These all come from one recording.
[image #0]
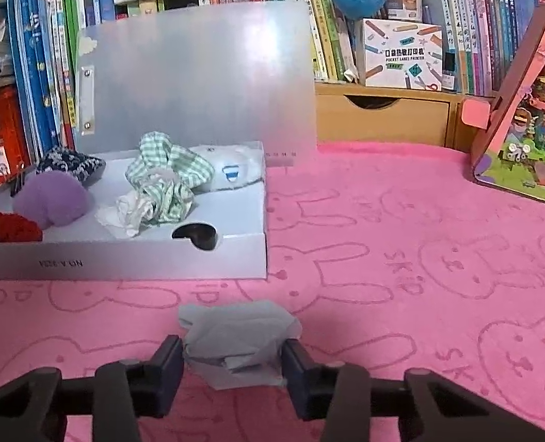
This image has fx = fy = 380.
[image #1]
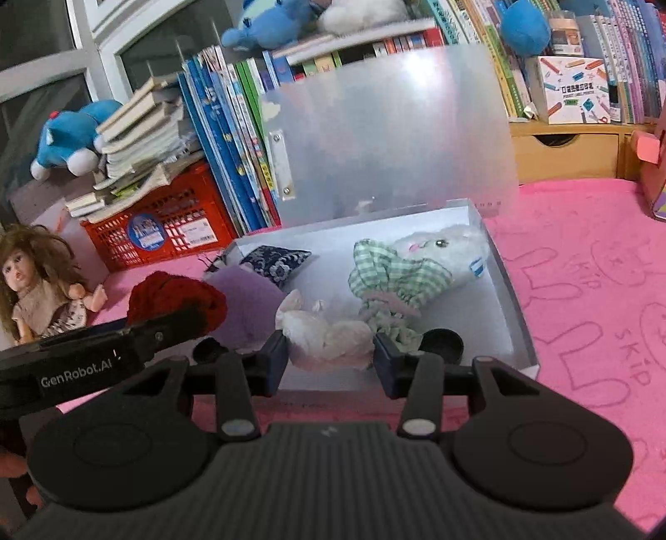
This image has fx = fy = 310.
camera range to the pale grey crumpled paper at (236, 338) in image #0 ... 13 cm
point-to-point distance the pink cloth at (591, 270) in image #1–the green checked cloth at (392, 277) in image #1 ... 20 cm
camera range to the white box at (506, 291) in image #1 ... 20 cm
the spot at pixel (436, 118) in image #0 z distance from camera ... 50 cm
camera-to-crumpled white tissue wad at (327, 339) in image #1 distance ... 13 cm
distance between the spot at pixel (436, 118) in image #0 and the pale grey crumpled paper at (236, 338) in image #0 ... 48 cm
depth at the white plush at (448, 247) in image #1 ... 23 cm
